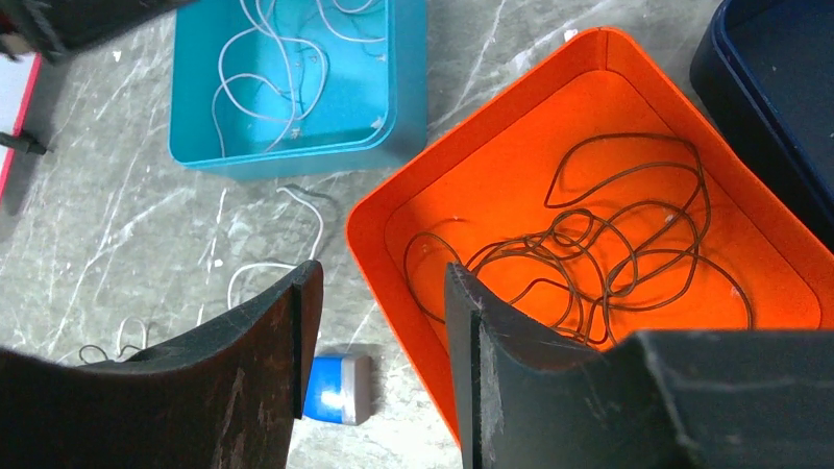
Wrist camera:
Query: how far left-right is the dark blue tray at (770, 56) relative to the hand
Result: Something like 20 cm right.
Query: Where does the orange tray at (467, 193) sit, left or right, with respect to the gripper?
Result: For the orange tray at (467, 193), it's right.
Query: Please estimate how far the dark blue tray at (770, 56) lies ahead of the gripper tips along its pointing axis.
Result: 14 cm or so.
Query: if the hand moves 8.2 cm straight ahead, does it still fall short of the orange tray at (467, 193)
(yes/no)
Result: yes
